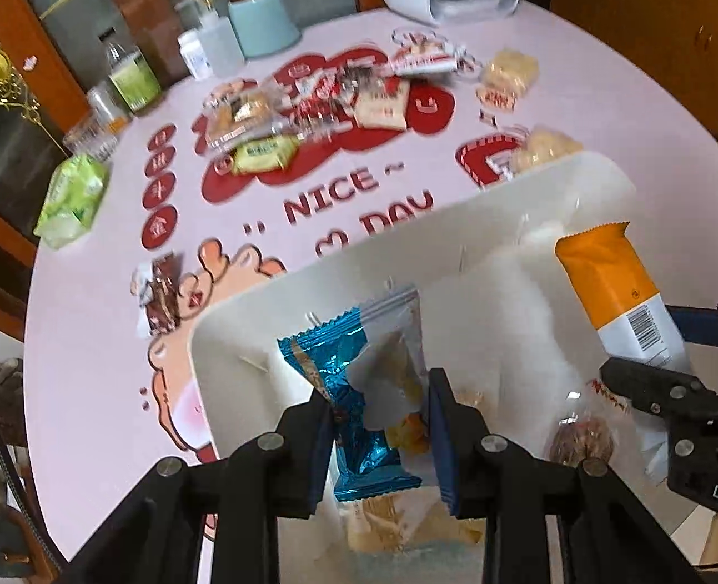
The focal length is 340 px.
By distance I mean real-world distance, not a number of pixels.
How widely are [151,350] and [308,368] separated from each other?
253 millimetres

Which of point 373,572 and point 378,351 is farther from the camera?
point 373,572

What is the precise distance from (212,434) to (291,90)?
446 mm

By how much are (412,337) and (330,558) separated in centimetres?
18.2

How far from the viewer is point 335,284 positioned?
217mm

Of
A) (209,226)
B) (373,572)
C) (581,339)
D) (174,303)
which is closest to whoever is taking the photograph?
(373,572)

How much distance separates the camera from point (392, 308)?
0.363ft

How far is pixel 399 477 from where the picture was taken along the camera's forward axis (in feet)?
0.371

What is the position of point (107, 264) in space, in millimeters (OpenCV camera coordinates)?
(-314, -34, 340)

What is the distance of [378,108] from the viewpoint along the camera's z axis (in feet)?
1.147

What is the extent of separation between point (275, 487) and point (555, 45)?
2.329ft

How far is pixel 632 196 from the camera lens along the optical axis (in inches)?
7.21

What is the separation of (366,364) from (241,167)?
0.317 meters

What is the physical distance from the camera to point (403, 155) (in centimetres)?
33.1

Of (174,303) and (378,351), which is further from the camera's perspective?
(174,303)

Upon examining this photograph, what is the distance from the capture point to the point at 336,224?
1.003 feet

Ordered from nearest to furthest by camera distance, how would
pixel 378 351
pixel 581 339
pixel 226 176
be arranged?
1. pixel 378 351
2. pixel 581 339
3. pixel 226 176

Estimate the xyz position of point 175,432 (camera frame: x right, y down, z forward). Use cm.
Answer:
(-15.9, 12.0, 24.6)

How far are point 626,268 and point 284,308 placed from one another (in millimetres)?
198

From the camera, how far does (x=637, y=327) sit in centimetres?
11.5

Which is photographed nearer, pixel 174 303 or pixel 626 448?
pixel 626 448

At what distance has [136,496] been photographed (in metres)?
0.054

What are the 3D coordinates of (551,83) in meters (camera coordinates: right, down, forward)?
(0.274, -0.305, 0.368)
